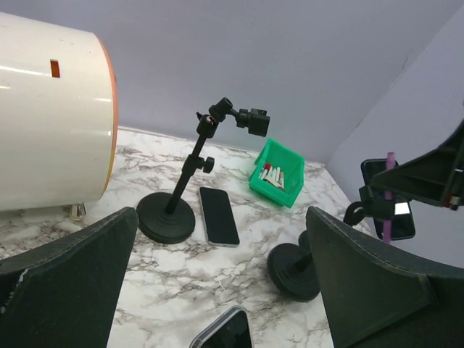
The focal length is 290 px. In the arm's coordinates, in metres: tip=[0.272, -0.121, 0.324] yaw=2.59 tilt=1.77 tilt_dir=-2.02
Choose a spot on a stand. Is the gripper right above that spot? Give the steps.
Stand: at (167, 217)
Going straight down, the gripper lands: below the picture
Error right in the picture ≈ 0.011 m
Error up in the picture ≈ 0.258 m
Picture right, in the arm's axes = (cos(yaw), sin(yaw)) = (cos(2.59), sin(2.59)) = (-0.852, 0.524)
Picture up, in the arm's axes = (-sin(yaw), cos(yaw)) = (-0.524, -0.852)
Move = error right · picture right + error up · picture up = 0.011 · (-0.852, 0.524) + 0.258 · (-0.524, -0.852) = (-0.145, -0.214) m
Target = tip + move = (0.272, -0.121) + (-0.145, -0.214) = (0.127, -0.335) m
Distance to move = √((-0.145)² + (-0.214)²) = 0.258 m
Lined up (within 0.02 m)? 0.258 ≥ 0.02, so no
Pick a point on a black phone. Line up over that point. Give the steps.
Black phone: at (229, 331)
Going straight down, the gripper lands: below the picture
Error right in the picture ≈ 0.077 m
Error up in the picture ≈ 0.017 m
Picture right, in the arm's axes = (cos(yaw), sin(yaw)) = (cos(2.59), sin(2.59)) = (-0.852, 0.524)
Picture up, in the arm's axes = (-sin(yaw), cos(yaw)) = (-0.524, -0.852)
Move = error right · picture right + error up · picture up = 0.077 · (-0.852, 0.524) + 0.017 · (-0.524, -0.852) = (-0.075, 0.026) m
Target = tip + move = (0.272, -0.121) + (-0.075, 0.026) = (0.197, -0.095) m
Distance to move = √((-0.075)² + 0.026²) = 0.079 m
Lined up before moving (within 0.02 m)? 0.079 ≥ 0.02, so no
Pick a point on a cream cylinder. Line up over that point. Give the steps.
Cream cylinder: at (59, 97)
Going straight down, the gripper lands: below the picture
Error right in the picture ≈ -0.157 m
Error up in the picture ≈ 0.179 m
Picture right, in the arm's axes = (cos(yaw), sin(yaw)) = (cos(2.59), sin(2.59)) = (-0.852, 0.524)
Picture up, in the arm's axes = (-sin(yaw), cos(yaw)) = (-0.524, -0.852)
Move = error right · picture right + error up · picture up = -0.157 · (-0.852, 0.524) + 0.179 · (-0.524, -0.852) = (0.040, -0.235) m
Target = tip + move = (0.272, -0.121) + (0.040, -0.235) = (0.312, -0.356) m
Distance to move = √(0.040² + (-0.235)²) = 0.238 m
Lined up before moving (within 0.02 m)? 0.238 ≥ 0.02, so no
